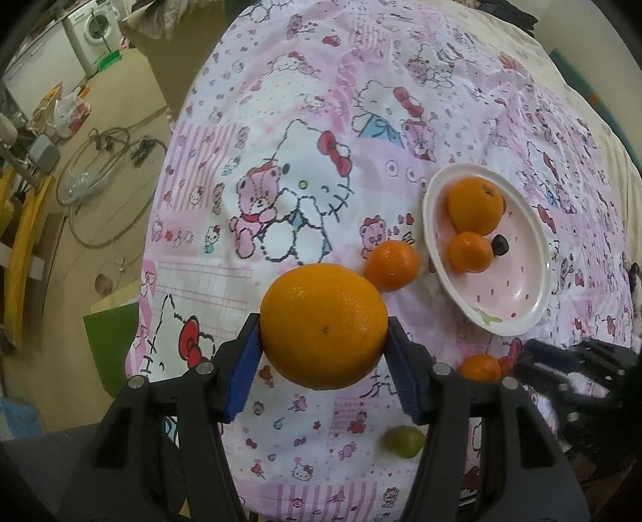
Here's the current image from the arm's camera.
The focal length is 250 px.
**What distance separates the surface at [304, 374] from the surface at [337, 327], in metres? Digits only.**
0.026

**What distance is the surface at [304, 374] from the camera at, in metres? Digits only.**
0.097

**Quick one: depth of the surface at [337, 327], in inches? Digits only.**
3.8

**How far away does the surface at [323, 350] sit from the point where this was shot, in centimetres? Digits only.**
9.4

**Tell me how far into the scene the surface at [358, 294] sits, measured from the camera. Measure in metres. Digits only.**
0.106

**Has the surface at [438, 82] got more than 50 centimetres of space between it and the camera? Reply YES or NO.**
NO

